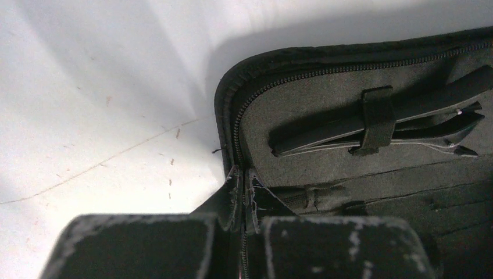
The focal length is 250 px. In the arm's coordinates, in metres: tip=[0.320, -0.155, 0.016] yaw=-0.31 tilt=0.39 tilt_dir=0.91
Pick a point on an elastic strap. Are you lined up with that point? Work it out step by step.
Elastic strap: at (378, 119)
Going straight down, the gripper lands at: (244, 167)
Offset right in the image: about 0.069 m
Offset up in the image: about 0.035 m
Image right, in the arm's axes = (cos(yaw), sin(yaw)) = (cos(-0.31), sin(-0.31)) = (0.952, -0.305)
Image up, in the arm's axes = (-sin(yaw), cos(yaw)) = (0.305, 0.952)
Move = offset right * image right + offset up * image up = 0.069 * (0.952, -0.305) + 0.035 * (0.305, 0.952) = (0.076, 0.012) m
Goal = tip + move = (0.320, -0.155) + (0.076, 0.012) = (0.396, -0.143) m
Distance to move = sqrt(0.076^2 + 0.012^2) = 0.077 m
Lined up (within 0.02 m)? 0.077 >= 0.02, so no
